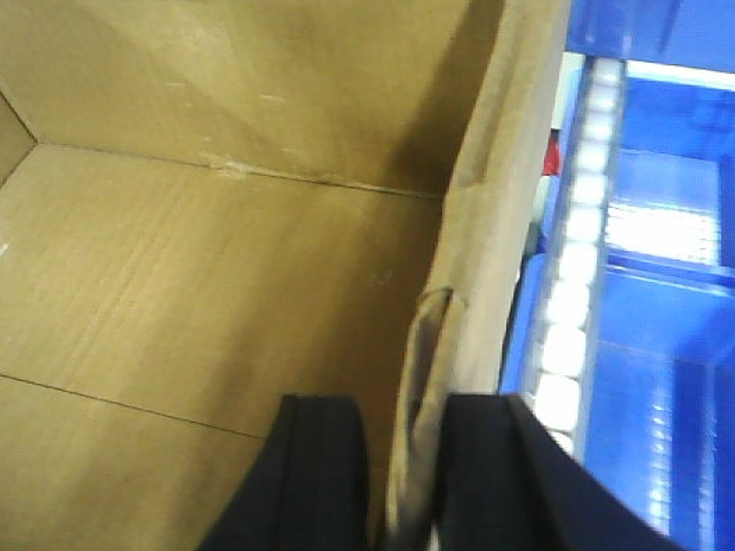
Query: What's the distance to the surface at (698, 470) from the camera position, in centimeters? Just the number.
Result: 87.8
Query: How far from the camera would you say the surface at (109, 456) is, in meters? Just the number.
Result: 0.308
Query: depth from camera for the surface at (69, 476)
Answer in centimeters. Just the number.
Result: 30.6
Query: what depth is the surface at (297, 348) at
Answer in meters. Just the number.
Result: 0.324
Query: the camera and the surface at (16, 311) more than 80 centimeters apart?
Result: no
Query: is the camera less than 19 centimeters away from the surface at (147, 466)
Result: no
